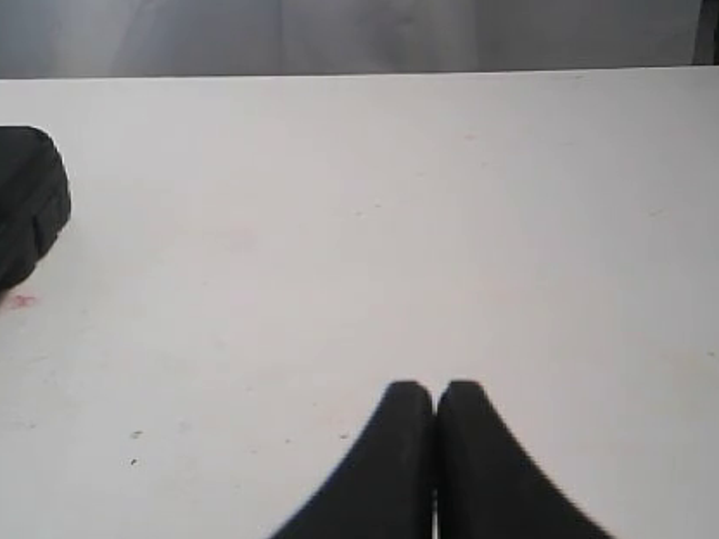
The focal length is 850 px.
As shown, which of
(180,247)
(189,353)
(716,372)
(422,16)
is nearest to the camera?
(716,372)

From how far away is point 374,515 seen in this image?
3.21 inches

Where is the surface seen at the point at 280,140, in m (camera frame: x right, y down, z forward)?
(-0.054, -0.088, 0.588)

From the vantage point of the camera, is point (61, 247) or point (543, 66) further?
point (543, 66)

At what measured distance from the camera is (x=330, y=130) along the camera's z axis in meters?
0.596

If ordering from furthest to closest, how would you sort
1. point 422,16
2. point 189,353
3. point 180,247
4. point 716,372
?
point 422,16
point 180,247
point 189,353
point 716,372

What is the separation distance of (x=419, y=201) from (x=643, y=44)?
0.467 metres

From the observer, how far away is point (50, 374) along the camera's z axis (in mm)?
406

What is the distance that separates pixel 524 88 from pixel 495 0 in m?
0.203

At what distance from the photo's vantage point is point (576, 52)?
84.4 centimetres

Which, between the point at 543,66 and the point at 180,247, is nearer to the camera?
the point at 180,247

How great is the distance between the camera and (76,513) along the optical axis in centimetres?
34.0

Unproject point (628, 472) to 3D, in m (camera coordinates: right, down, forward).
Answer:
(0.108, 0.081, 0.337)

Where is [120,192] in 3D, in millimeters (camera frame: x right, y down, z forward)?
(-147, -48, 539)

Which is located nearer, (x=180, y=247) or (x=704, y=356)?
(x=704, y=356)

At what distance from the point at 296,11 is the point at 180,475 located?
1.838 ft

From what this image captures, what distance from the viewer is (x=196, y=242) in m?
0.490

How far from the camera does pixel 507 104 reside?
617mm

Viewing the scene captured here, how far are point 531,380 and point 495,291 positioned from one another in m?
0.068

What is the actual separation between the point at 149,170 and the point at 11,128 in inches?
3.61

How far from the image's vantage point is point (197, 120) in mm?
619

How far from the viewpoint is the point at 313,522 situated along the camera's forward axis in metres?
0.081

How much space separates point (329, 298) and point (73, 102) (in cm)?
32.1
